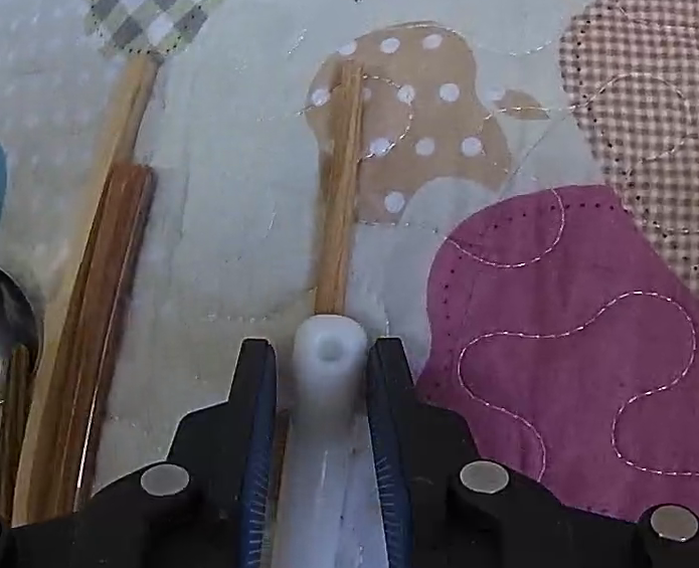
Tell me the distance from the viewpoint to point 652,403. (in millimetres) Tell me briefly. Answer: From where the picture was taken, point 652,403 is about 113 millimetres away.
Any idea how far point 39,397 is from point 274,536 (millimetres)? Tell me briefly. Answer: As the crow flies, point 39,397 to point 274,536 is 68 millimetres.
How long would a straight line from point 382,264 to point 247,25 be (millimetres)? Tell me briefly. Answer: The direct distance between point 382,264 and point 247,25 works out to 75 millimetres.
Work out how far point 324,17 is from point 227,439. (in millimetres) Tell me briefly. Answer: Measured point to point, point 324,17 and point 227,439 are 107 millimetres apart.
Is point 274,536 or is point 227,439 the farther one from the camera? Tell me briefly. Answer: Of point 274,536 and point 227,439, the one farther from the camera is point 274,536.
